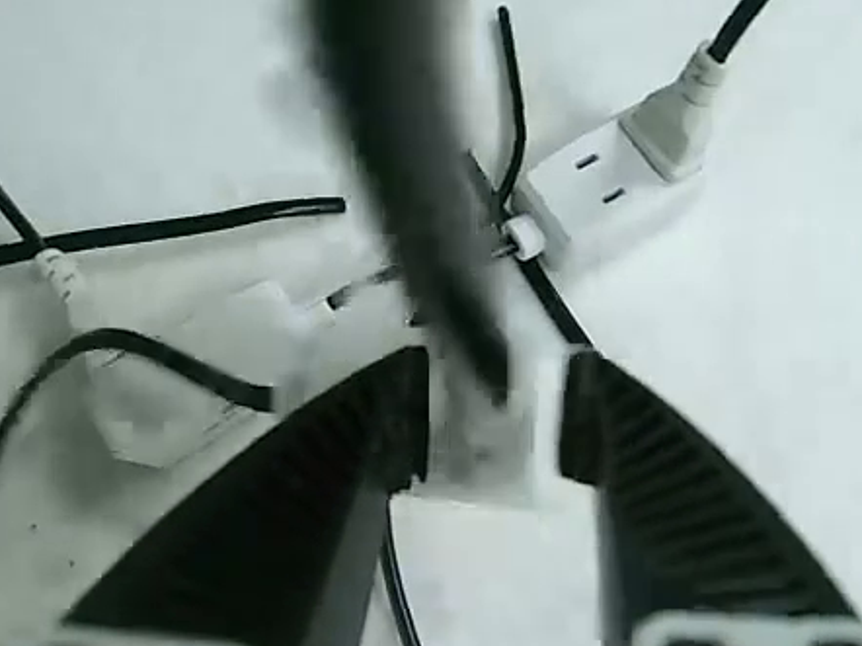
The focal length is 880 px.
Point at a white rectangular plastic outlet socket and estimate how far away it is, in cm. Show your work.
Pixel: (595, 196)
Edge pixels: (573, 141), (635, 240)
Apparent size = √((635 − 573)² + (240 − 141)²) = 117 px
Real size ≈ 3.1 cm
Distance = focal length × real size ÷ apparent size = 880 × 3.1 ÷ 117 = 23.3 cm
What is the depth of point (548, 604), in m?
0.212
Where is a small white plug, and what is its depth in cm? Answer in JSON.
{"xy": [667, 123], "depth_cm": 22.2}
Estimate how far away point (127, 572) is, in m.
0.085
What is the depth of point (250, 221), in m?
0.246
